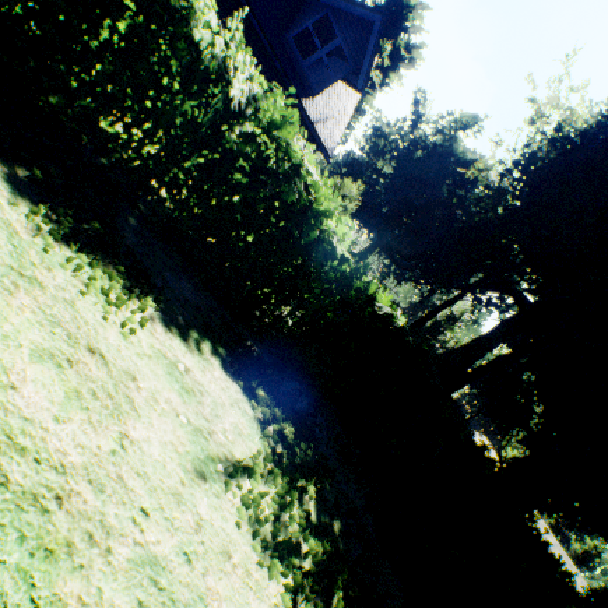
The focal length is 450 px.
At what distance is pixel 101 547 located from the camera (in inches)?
95.5

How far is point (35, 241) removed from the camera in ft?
11.6

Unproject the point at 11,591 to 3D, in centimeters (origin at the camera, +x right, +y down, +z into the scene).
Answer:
(-126, 125, 193)

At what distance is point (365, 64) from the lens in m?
14.7

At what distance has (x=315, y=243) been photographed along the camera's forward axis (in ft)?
22.9

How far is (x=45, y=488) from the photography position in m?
2.34

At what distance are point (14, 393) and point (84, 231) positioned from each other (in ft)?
6.77

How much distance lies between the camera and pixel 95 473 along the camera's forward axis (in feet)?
8.86

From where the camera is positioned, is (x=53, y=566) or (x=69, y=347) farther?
(x=69, y=347)

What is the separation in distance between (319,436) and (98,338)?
4.97 metres

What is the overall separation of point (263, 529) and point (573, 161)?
40.1 meters

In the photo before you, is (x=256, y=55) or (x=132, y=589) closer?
(x=132, y=589)

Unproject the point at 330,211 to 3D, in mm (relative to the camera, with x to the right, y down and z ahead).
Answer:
(396, -1348, 6599)

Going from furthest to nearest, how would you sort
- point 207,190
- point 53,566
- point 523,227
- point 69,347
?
point 523,227 > point 207,190 > point 69,347 > point 53,566

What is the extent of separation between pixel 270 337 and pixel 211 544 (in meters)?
5.36

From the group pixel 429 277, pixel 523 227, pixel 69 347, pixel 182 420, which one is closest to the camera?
pixel 69 347

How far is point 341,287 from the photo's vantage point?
24.9 ft

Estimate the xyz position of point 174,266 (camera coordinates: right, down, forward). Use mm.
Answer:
(-1734, -499, 6042)

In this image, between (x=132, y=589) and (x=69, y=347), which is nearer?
(x=132, y=589)

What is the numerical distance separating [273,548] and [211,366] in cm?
206

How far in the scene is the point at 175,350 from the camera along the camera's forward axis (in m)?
4.62

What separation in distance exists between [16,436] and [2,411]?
15cm

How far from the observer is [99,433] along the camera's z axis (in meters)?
2.93
